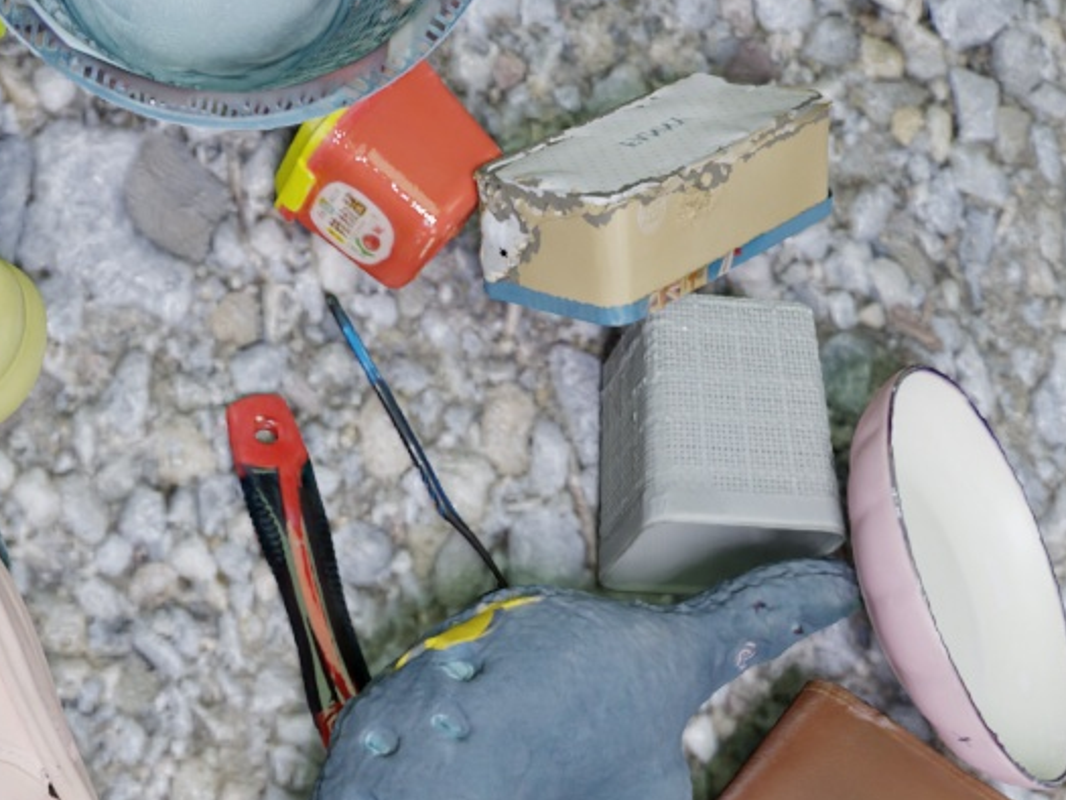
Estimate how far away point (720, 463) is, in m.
0.789
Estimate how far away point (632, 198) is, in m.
0.804
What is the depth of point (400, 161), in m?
0.801
